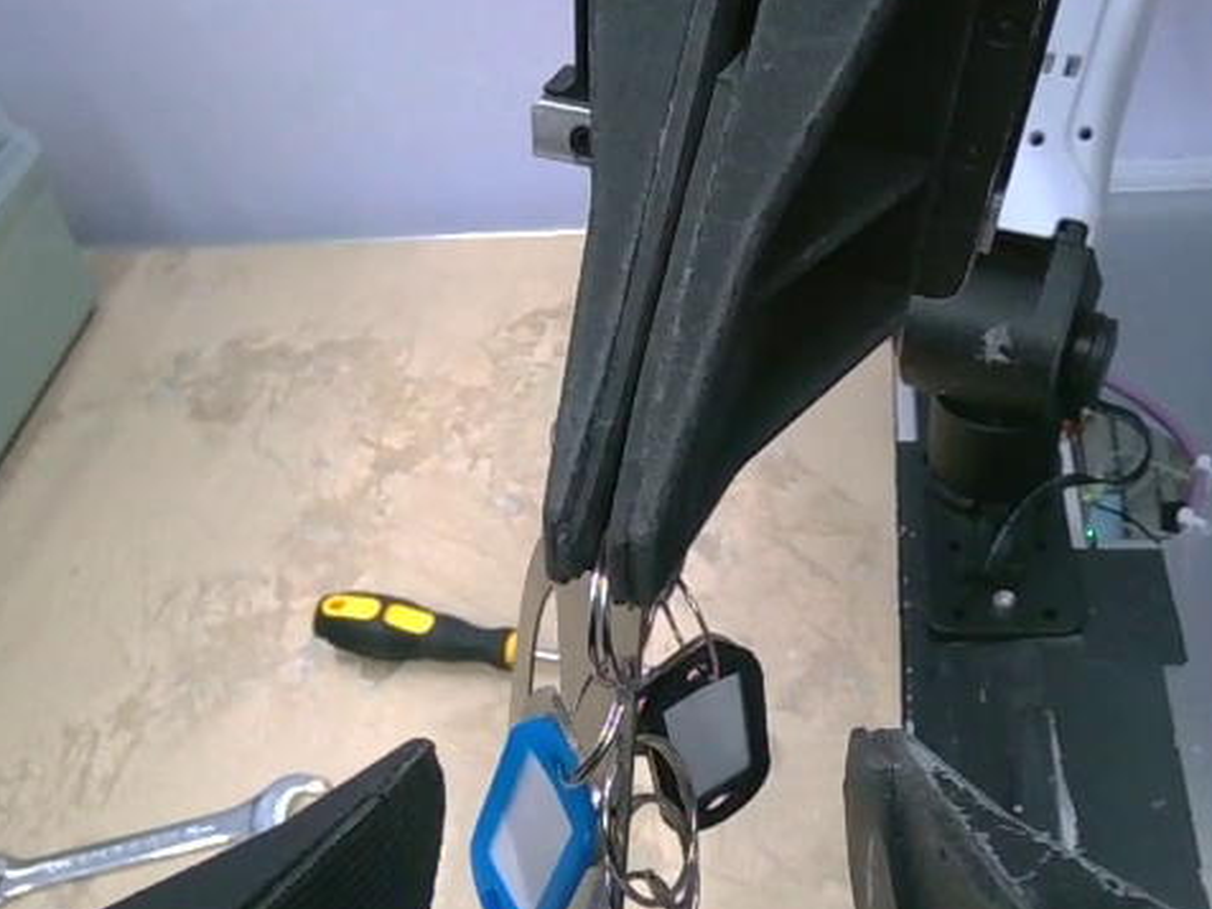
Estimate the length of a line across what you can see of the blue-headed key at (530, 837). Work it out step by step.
Physical size ≈ 1.5 cm
Edges: (480, 819), (592, 860)
Size in pixels = √((592 - 480)² + (860 - 819)²) = 119 px
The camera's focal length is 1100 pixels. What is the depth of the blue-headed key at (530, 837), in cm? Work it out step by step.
Distance = focal length · physical size / size in pixels = 1100 · 1.5 / 119 = 13.9 cm
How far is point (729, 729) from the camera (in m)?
0.15
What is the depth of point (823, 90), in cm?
12.0
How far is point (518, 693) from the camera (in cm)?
50.1
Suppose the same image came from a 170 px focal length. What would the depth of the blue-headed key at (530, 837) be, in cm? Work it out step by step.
Distance = focal length · physical size / size in pixels = 170 · 1.5 / 119 = 2.1 cm
